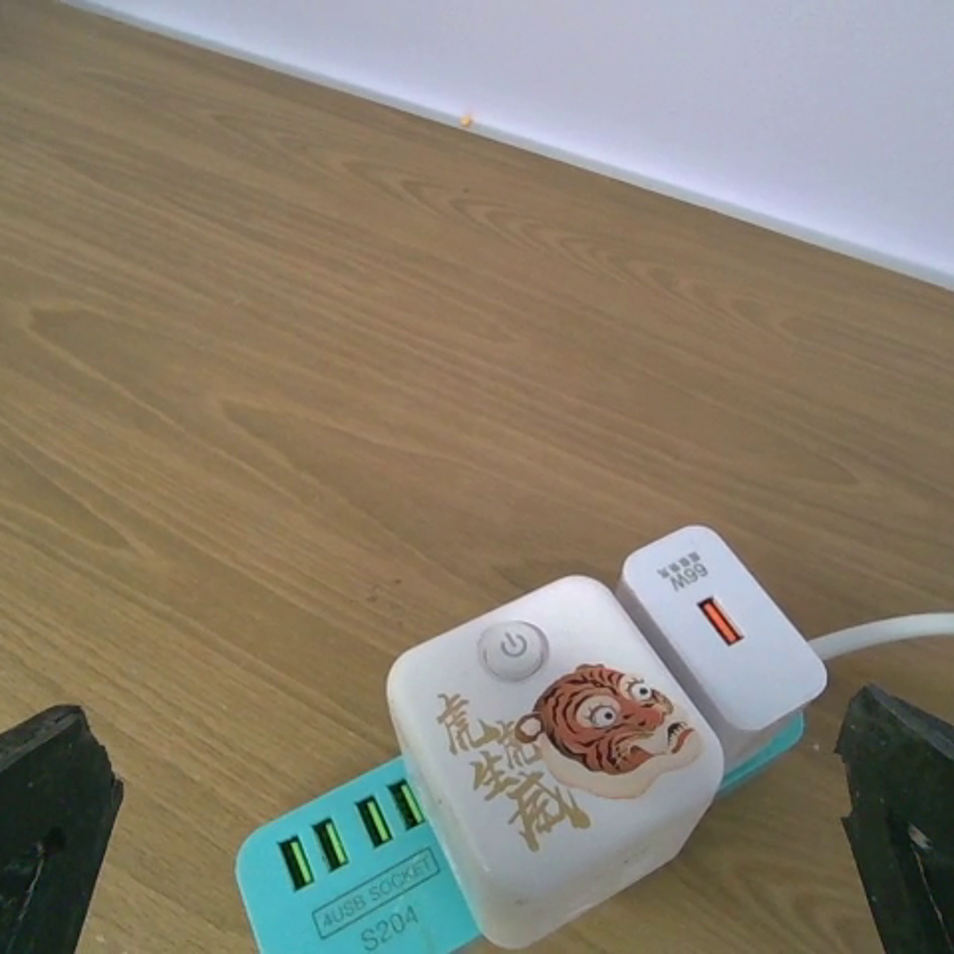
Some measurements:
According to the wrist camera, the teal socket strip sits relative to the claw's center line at 0.104 metres down.
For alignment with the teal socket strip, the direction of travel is left.
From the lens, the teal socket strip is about 0.195 metres away.
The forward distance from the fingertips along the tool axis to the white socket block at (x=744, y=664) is 0.068 metres.
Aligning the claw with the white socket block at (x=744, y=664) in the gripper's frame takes 0.061 metres to the right and 0.044 metres down.
